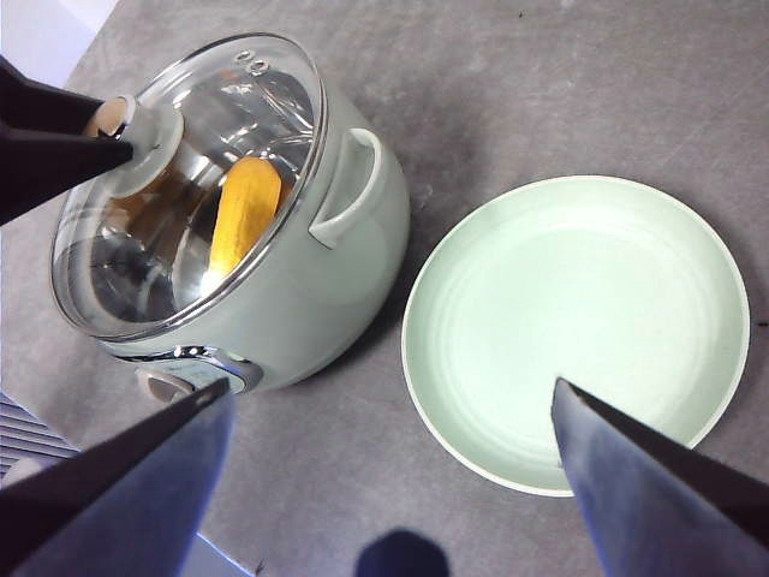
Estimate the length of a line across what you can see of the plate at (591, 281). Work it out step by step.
Actual span ≈ 19.9 cm
Opposite edges: (412, 394), (735, 265)
Apparent span = sqrt((735 - 412)^2 + (394 - 265)^2) = 348 px
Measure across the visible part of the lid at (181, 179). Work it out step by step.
Actual span ≈ 22.7 cm
Opposite edges: (84, 331), (273, 37)
Apparent span = sqrt((273 - 84)^2 + (331 - 37)^2) = 350 px
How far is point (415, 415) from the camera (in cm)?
37.3
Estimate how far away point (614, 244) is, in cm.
34.8
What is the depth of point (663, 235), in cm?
32.8
